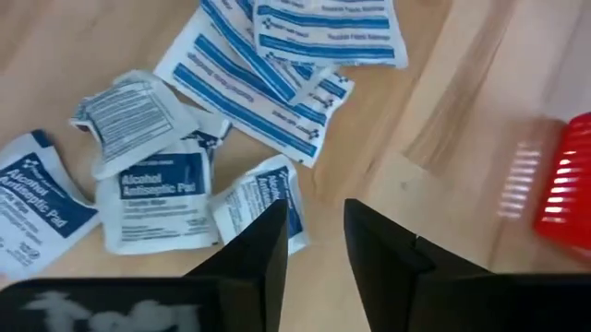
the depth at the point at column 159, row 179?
130 mm.

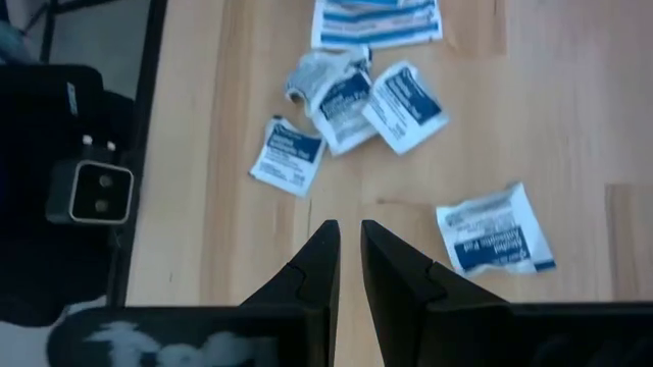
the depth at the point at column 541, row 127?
187 mm.

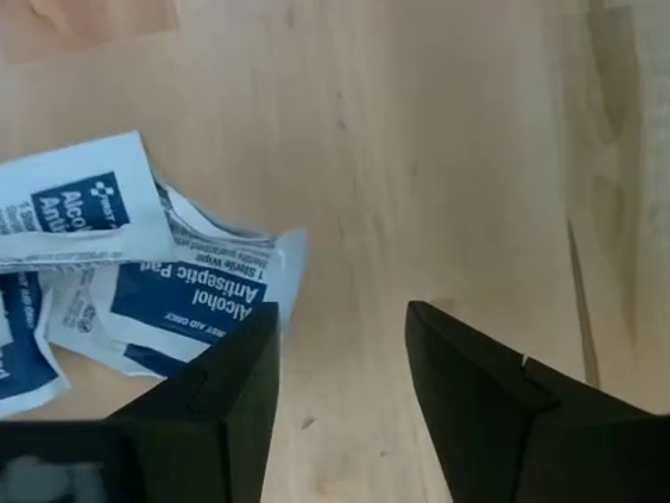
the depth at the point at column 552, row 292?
125 mm.

